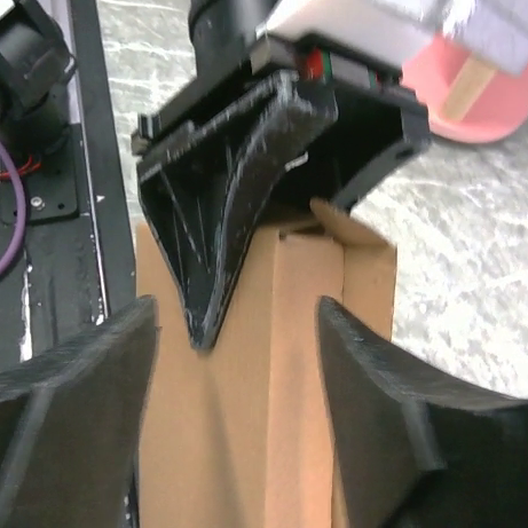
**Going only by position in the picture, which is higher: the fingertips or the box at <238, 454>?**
the fingertips

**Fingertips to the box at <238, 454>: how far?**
roughly 7.1 centimeters

